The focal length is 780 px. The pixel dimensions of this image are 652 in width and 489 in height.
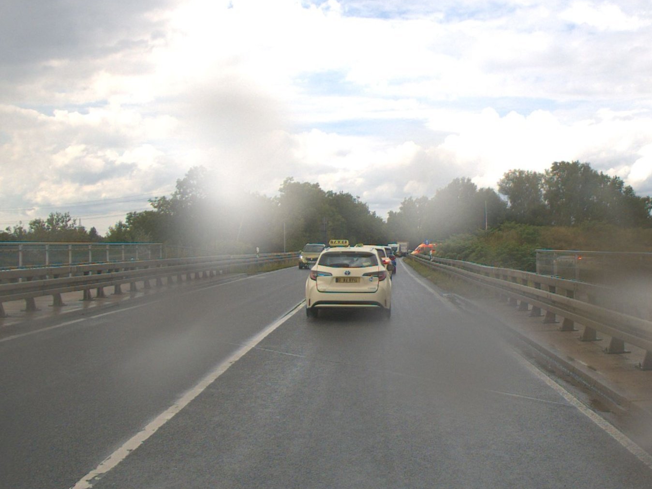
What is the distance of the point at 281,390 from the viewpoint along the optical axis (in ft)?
27.1

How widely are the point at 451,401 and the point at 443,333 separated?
5.70m

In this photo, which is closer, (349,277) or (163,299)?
(349,277)

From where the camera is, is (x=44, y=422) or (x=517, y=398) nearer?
(x=44, y=422)

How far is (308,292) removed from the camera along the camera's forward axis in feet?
50.2

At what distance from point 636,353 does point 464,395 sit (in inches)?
132

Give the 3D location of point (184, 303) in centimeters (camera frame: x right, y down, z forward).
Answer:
(-353, 142, 1998)

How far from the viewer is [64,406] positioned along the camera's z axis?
7441 mm

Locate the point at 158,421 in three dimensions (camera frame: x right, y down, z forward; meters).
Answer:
(-1.41, 1.42, 6.75)

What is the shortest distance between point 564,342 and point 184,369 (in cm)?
547

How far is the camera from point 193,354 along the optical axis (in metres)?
10.8

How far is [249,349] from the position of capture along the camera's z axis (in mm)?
11143

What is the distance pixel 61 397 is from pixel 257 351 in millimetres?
3415

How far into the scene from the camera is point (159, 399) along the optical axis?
25.7 ft

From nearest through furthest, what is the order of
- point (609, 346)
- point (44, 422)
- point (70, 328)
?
point (44, 422) → point (609, 346) → point (70, 328)

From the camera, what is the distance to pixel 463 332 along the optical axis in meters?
13.6

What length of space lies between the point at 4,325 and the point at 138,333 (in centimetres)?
250

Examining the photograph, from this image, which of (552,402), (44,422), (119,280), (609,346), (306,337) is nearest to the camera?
(44,422)

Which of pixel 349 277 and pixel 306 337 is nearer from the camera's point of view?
pixel 306 337

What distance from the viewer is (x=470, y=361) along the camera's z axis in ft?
33.4

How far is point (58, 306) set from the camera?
57.3ft

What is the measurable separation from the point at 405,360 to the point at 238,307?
9300mm

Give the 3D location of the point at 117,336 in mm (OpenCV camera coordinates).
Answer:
(-3393, 1441, 13079)
